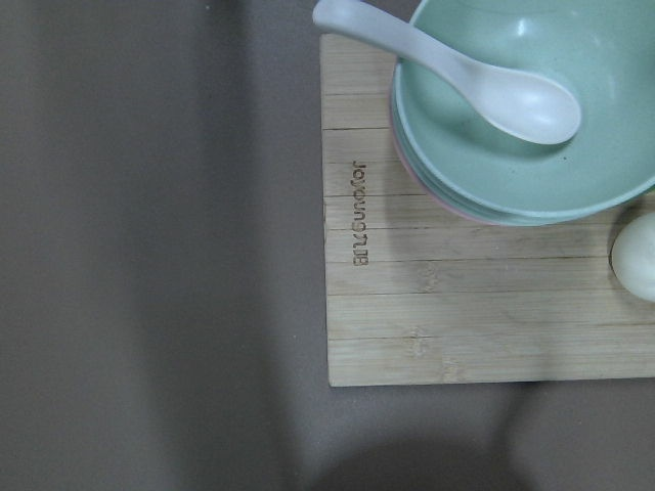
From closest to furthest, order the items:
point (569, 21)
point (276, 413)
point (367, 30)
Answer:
point (367, 30) < point (569, 21) < point (276, 413)

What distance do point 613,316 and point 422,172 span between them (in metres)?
0.198

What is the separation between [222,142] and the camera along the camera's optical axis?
1.088ft

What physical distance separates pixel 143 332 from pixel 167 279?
42mm

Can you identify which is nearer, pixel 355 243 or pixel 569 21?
pixel 569 21

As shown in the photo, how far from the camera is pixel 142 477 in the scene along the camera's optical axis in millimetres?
346

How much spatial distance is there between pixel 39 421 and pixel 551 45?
1.374 feet

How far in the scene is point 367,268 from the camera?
329 mm

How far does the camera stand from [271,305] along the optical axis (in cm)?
33.8

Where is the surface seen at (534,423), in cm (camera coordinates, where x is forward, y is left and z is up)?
(34.2, -14.9, -13.0)

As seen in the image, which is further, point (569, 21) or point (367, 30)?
point (569, 21)

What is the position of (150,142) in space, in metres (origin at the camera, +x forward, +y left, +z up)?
(0.332, 0.125, 0.071)

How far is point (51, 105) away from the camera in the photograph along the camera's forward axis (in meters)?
0.331

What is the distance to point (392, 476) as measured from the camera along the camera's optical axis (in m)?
0.345

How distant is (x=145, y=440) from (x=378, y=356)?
18.0 cm

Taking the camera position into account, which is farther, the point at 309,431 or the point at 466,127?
the point at 309,431

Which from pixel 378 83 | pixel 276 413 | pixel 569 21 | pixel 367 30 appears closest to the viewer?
pixel 367 30

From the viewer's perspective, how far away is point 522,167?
0.264m

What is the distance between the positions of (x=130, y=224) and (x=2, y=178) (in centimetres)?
9.6

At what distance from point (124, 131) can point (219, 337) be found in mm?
160

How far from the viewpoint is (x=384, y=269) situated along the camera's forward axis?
329 millimetres

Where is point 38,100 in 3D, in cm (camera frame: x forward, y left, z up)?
(33.1, 20.4, 10.1)

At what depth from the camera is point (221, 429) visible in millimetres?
344
